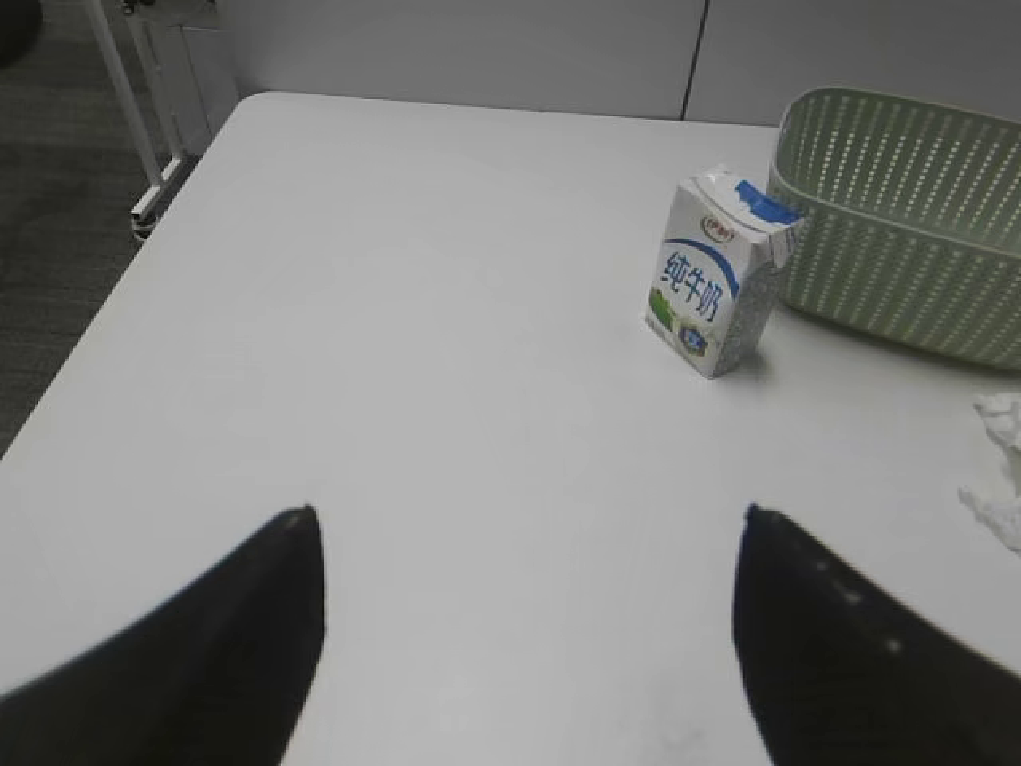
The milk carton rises 10.8 centimetres from the tabletop.
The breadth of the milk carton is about 7.2 centimetres.
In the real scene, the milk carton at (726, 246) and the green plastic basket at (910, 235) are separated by 10.4 centimetres, point to point.
